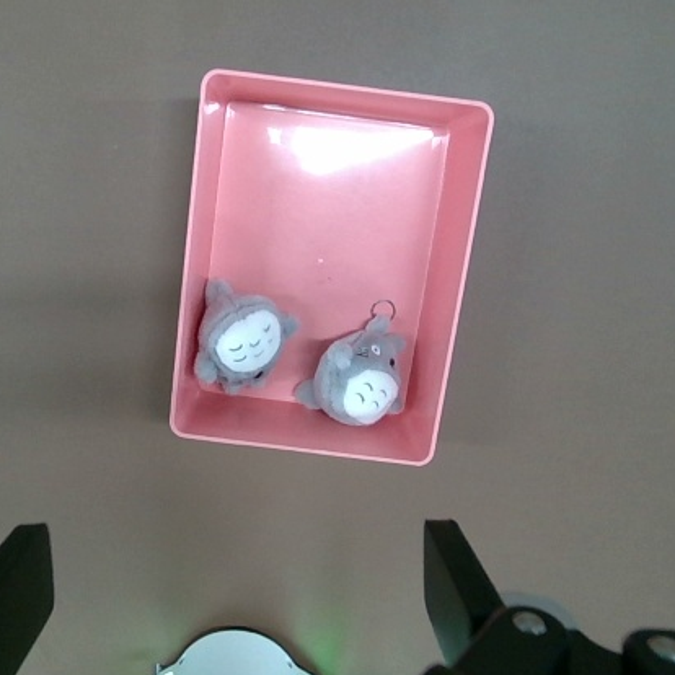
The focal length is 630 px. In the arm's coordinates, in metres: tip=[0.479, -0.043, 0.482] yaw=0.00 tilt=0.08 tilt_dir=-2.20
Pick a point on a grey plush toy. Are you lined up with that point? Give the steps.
Grey plush toy: pixel (245, 331)
Where the gripper would land: (286, 274)
Error right in the picture ≈ -0.037 m
Error up in the picture ≈ -0.044 m
Picture right, in the arm's axes = (cos(yaw), sin(yaw)) = (cos(0.00), sin(0.00)) = (1.000, 0.000)
Picture up, in the arm's axes = (-sin(yaw), cos(yaw)) = (0.000, 1.000)
Move = error right × picture right + error up × picture up = -0.037 × (1.000, 0.000) + (-0.044) × (0.000, 1.000) = (-0.037, -0.044) m
New position = tip + move = (0.479, -0.043) + (-0.037, -0.044) = (0.442, -0.087) m
Length of the move = √((-0.037)² + (-0.044)²) = 0.057 m
Lined up (within 0.02 m)? 0.057 ≥ 0.02, so no
